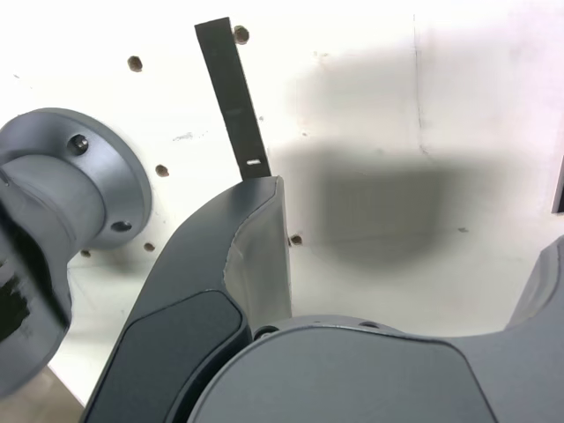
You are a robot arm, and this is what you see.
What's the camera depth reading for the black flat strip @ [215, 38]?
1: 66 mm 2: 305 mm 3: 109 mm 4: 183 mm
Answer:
4
